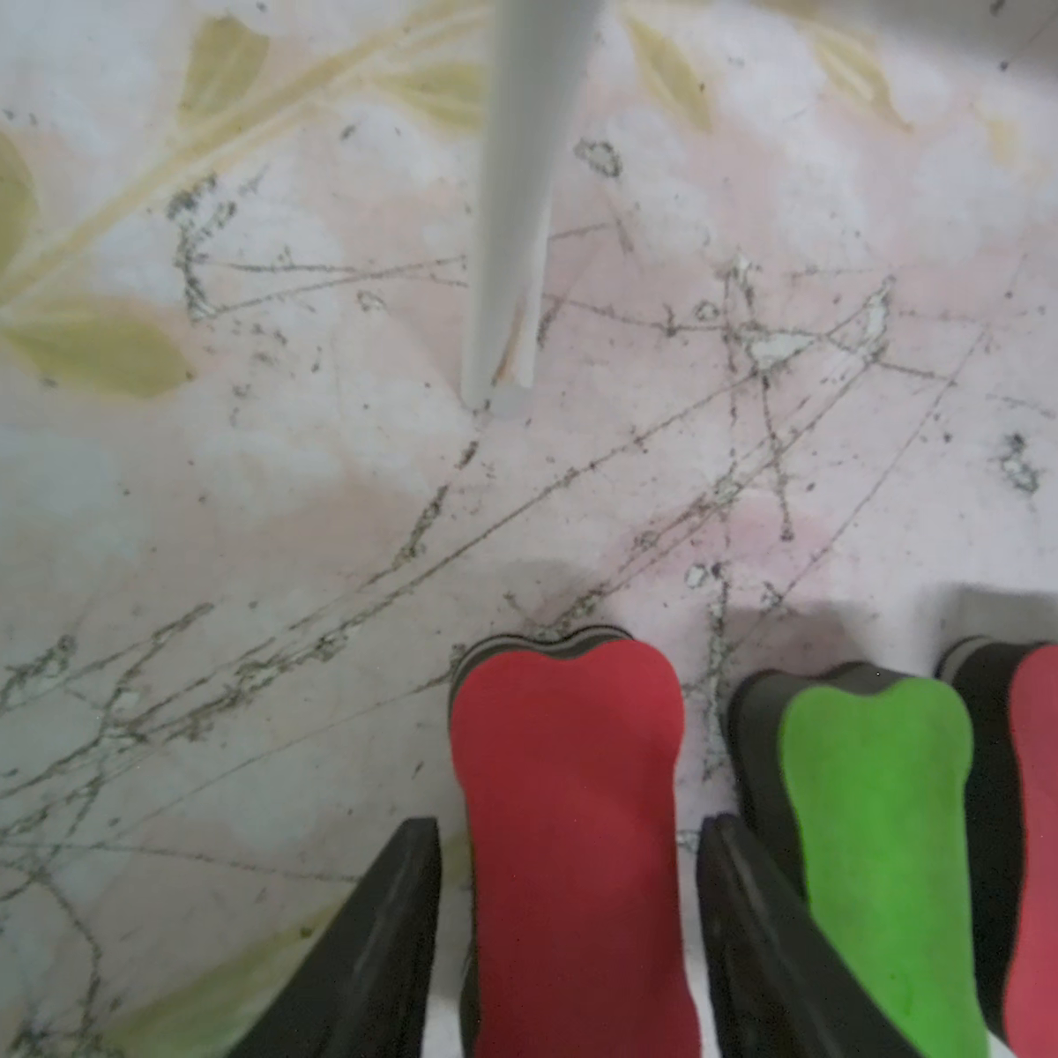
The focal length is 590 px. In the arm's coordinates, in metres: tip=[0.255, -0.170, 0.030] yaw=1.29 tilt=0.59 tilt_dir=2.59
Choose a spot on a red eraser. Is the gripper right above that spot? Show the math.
Red eraser: at (566, 735)
Going straight down, the gripper lands at: (570, 851)
Offset right in the image ≈ -0.002 m
Offset up in the image ≈ 0.018 m
Image right, in the arm's axes = (cos(yaw), sin(yaw)) = (cos(1.29), sin(1.29)) = (0.277, 0.961)
Image up, in the arm's axes = (-sin(yaw), cos(yaw)) = (-0.961, 0.277)
Move = offset right × image right + offset up × image up = -0.002 × (0.277, 0.961) + 0.018 × (-0.961, 0.277) = (-0.018, 0.003) m
Goal = tip + move = (0.255, -0.170) + (-0.018, 0.003) = (0.237, -0.167) m
Length of the move = √((-0.018)² + 0.003²) = 0.018 m
Lined up (within 0.02 m)? 0.018 < 0.02, so yes
